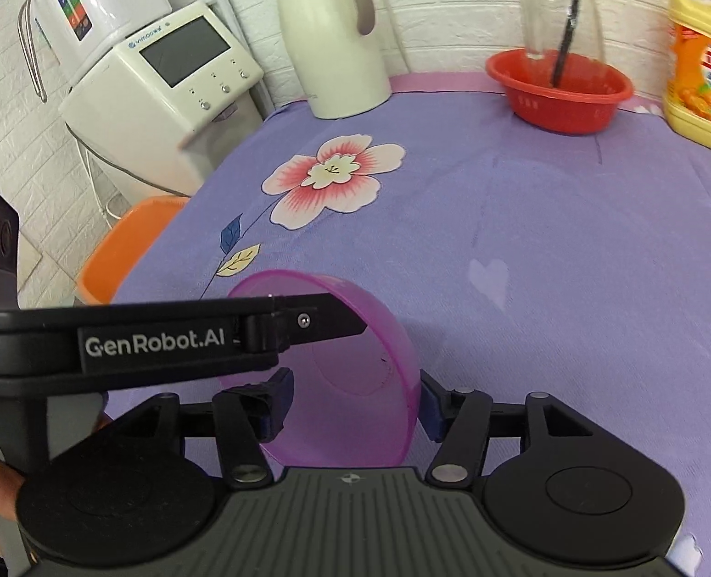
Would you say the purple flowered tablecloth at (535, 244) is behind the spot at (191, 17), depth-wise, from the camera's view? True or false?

False

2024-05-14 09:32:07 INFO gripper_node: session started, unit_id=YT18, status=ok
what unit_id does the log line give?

The unit_id in the log is YT18.

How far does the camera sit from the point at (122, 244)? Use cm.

65.0

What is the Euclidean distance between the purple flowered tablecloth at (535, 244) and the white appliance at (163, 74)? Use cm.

55.7

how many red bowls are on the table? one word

One

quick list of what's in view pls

gripper, two bowls, pitcher, tablecloth, white device, yellow container

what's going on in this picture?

A black gripper holds a translucent pinkish-purple bowl over a table with a flowered purple cloth, with a pitcher, a red bowl and a white device around the back.

